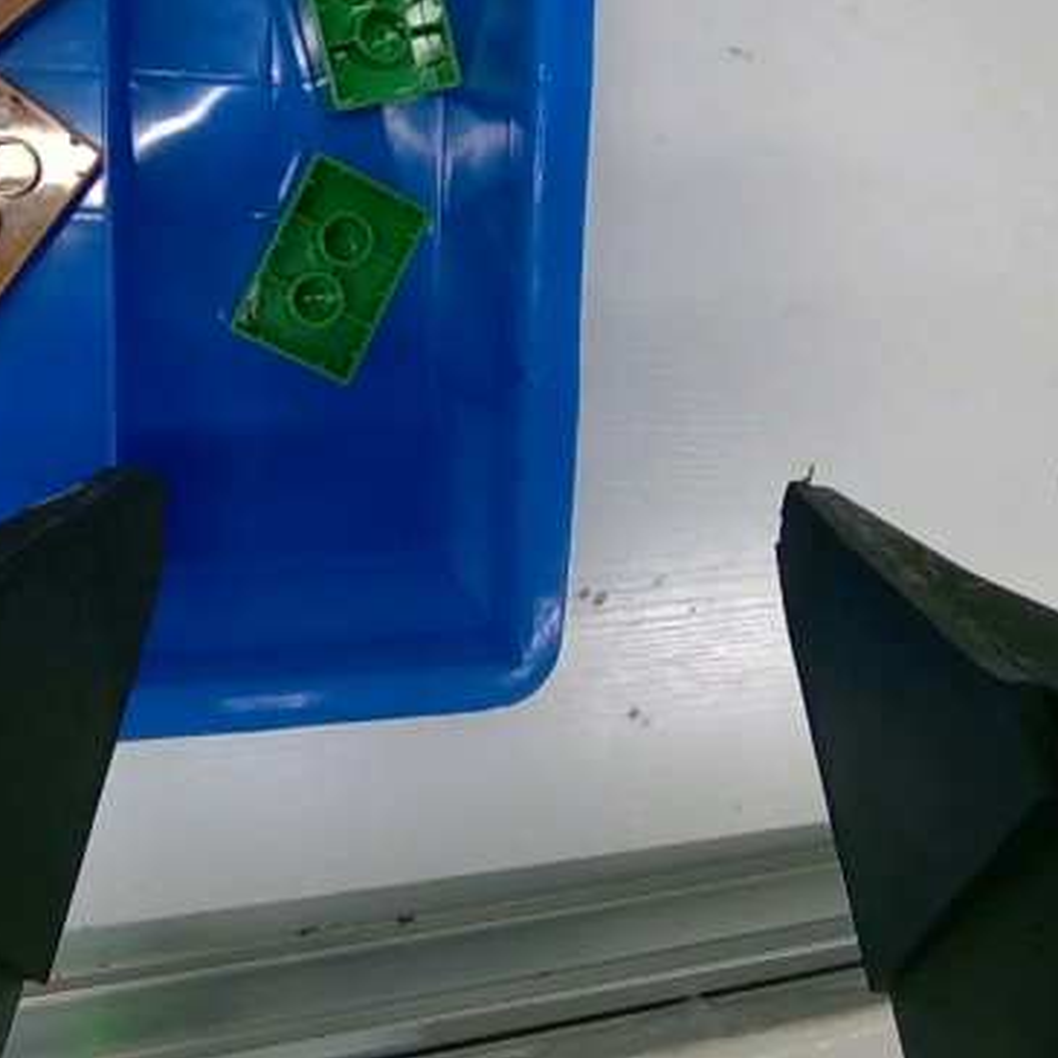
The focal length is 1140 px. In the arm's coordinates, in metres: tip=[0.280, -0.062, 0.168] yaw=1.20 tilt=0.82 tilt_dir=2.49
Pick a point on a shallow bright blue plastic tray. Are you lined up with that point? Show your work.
Shallow bright blue plastic tray: pixel (372, 526)
Going straight down, the gripper lands at: (324, 381)
Error right in the image ≈ 0.012 m
Error up in the image ≈ -0.039 m
Image right, in the arm's axes = (cos(yaw), sin(yaw)) = (cos(1.20), sin(1.20)) = (0.362, 0.932)
Image up, in the arm's axes = (-sin(yaw), cos(yaw)) = (-0.932, 0.362)
Move = error right · image right + error up · image up = 0.012 · (0.362, 0.932) + (-0.039) · (-0.932, 0.362) = (0.041, -0.003) m
New position = tip + move = (0.280, -0.062) + (0.041, -0.003) = (0.321, -0.065) m
Length of the move = √(0.041² + (-0.003)²) = 0.041 m
Lined up (within 0.02 m)? 0.041 ≥ 0.02, so no
